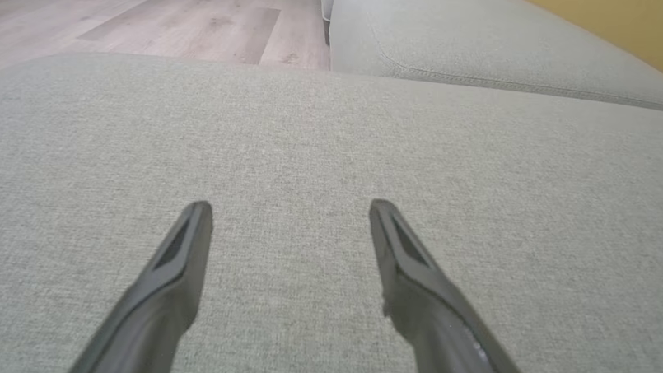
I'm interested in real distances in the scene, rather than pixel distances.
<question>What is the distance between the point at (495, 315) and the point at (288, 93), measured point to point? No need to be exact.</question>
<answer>10 inches.</answer>
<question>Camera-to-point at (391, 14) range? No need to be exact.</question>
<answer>32 inches.</answer>
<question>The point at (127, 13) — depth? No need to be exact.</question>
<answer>71 inches.</answer>
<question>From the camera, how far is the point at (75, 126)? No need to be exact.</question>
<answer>10 inches.</answer>
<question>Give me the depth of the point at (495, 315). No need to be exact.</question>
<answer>7 inches.</answer>
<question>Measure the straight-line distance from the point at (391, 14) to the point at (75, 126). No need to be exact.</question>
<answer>28 inches.</answer>
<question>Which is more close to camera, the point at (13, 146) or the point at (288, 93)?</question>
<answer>The point at (13, 146).</answer>
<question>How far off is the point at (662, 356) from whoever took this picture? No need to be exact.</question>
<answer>7 inches.</answer>
